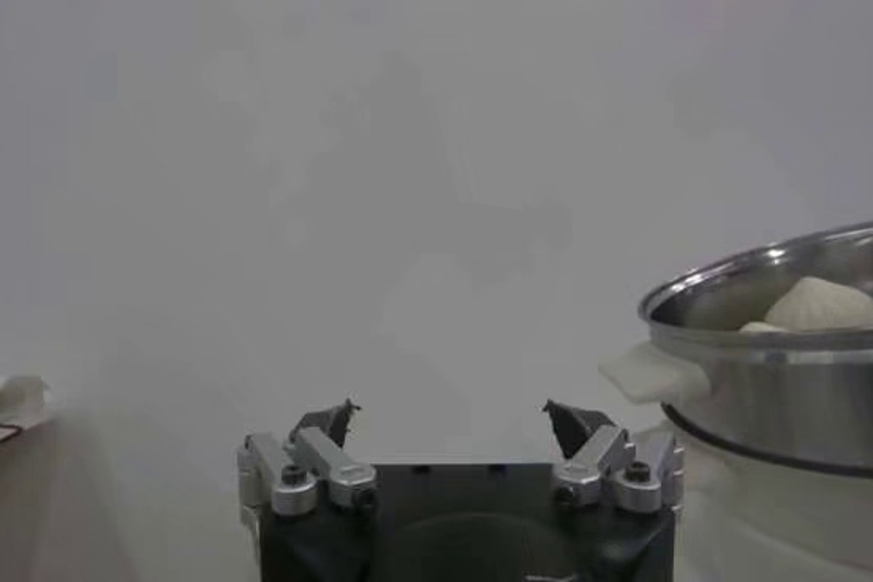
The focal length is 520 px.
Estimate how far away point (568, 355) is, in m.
0.648
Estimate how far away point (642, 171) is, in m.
0.611
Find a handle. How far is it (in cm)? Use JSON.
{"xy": [650, 375], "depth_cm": 33.1}
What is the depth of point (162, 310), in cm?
61.7
